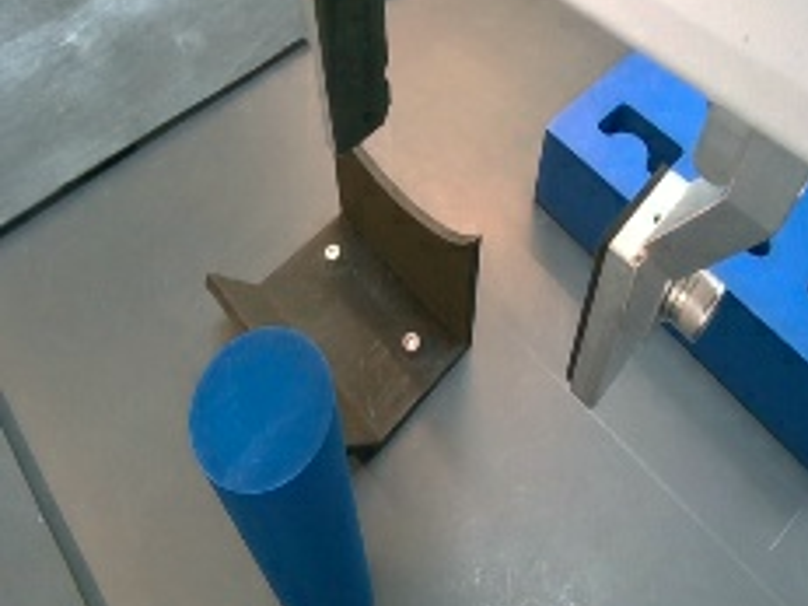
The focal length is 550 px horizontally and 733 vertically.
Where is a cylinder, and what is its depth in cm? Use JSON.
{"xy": [267, 432], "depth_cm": 15.0}
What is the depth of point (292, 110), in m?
0.446
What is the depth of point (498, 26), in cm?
50.1
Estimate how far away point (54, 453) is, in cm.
31.0
